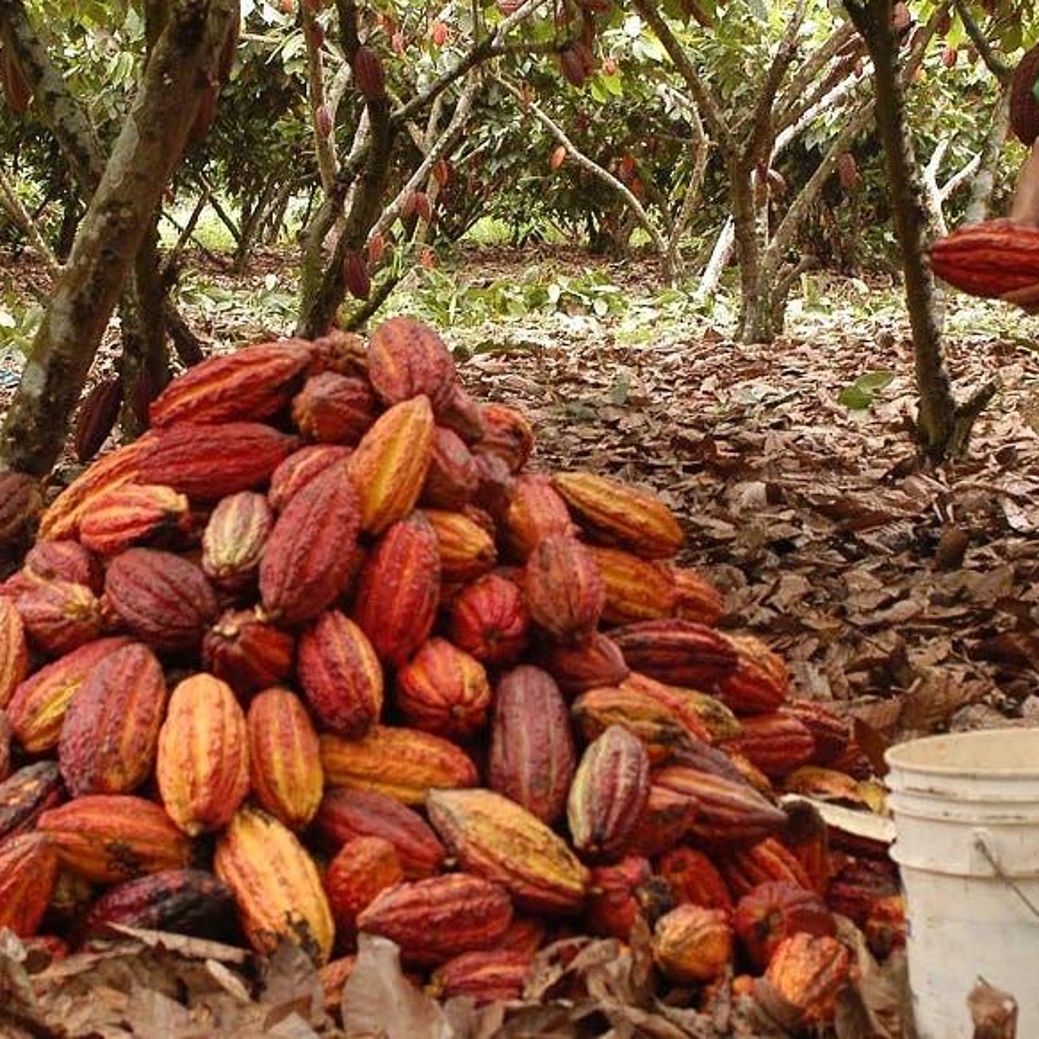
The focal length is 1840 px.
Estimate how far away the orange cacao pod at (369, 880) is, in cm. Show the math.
Edge pixels: (331, 909), (395, 846)
Real size ≈ 8.3 cm
Size in the image = √((395 - 331)² + (909 - 846)²) = 90 px
Depth = focal length · real size / size in the image = 1840 · 8.3 / 90 = 169.7 cm
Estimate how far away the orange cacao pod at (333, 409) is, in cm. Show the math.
Edge pixels: (290, 409), (377, 409)
Real size ≈ 10.1 cm
Size in the image = 377 - 290 = 87 px
Depth = focal length · real size / size in the image = 1840 · 10.1 / 87 = 213.6 cm
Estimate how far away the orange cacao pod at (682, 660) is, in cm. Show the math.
Edge pixels: (611, 638), (738, 665)
Real size ≈ 14.5 cm
Size in the image = √((738 - 611)² + (665 - 638)²) = 130 px
Depth = focal length · real size / size in the image = 1840 · 14.5 / 130 = 205.2 cm
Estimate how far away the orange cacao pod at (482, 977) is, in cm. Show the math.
Edge pixels: (430, 981), (532, 973)
Real size ≈ 9.1 cm
Size in the image = √((532 - 430)² + (981 - 973)²) = 102 px
Depth = focal length · real size / size in the image = 1840 · 9.1 / 102 = 164.2 cm
